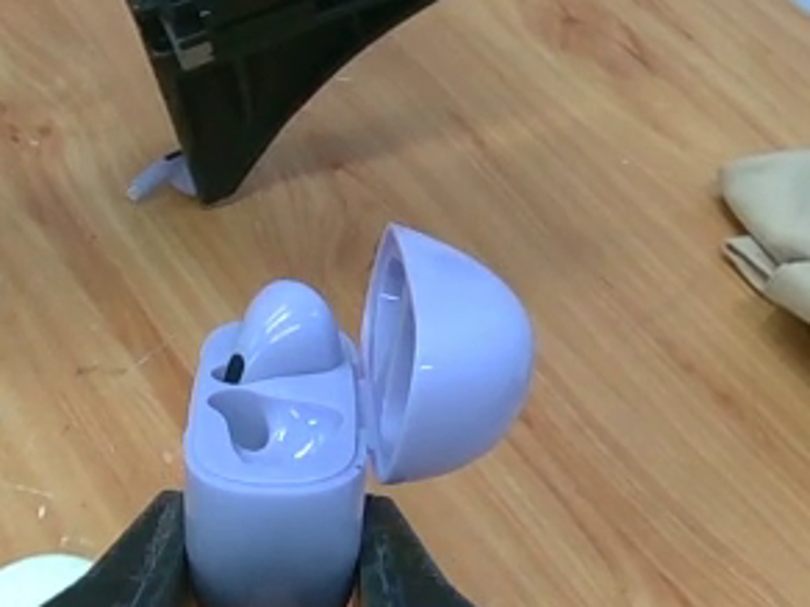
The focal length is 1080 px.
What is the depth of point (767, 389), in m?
0.394
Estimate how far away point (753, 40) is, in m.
0.553
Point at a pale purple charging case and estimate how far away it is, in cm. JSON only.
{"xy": [428, 389], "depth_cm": 11.3}
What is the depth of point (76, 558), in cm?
27.2
